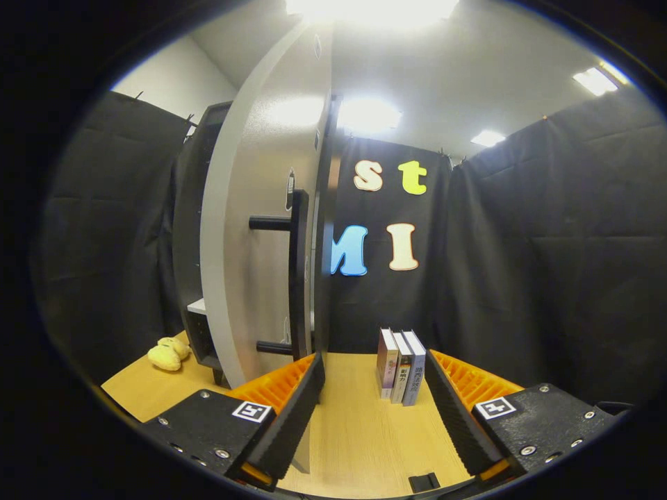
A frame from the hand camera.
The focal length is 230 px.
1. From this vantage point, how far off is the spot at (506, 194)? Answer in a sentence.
The range from the camera to the spot at (506, 194) is 76.5 cm.
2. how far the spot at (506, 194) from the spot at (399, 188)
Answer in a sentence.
Taking depth into account, the spot at (506, 194) and the spot at (399, 188) are 64.1 cm apart.
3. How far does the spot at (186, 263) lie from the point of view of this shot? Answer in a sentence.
From the viewpoint of this photo, the spot at (186, 263) is 53.7 cm away.
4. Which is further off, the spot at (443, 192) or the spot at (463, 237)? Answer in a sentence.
Of the spot at (443, 192) and the spot at (463, 237), the one farther from the camera is the spot at (443, 192).
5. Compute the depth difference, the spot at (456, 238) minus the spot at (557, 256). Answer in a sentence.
The distance from the camera to the spot at (456, 238) exceeds that to the spot at (557, 256) by 66.7 cm.
